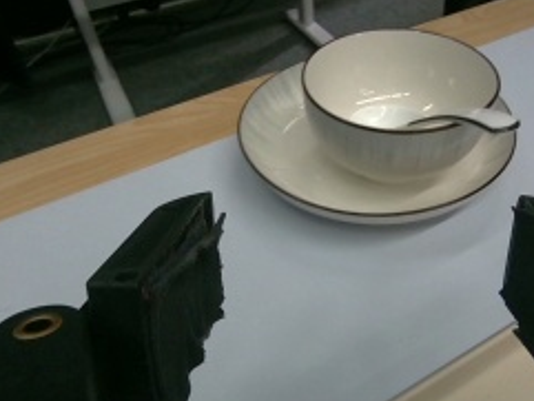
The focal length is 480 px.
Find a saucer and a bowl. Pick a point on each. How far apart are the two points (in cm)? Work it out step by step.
Saucer: pixel (313, 184), depth ~ 31.2 cm
Bowl: pixel (388, 76), depth ~ 32.7 cm
Difference in the image plane ~ 9.1 cm
Depth difference = 32.7 - 31.2 = 1.5 cm
Straight-line distance = sqrt(difference in the image plane**2 + depth difference**2) = sqrt(9.1**2 + 1.5**2) = 9.2 cm
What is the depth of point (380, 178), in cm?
27.6
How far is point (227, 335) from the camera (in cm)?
24.7
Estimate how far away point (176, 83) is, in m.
1.644
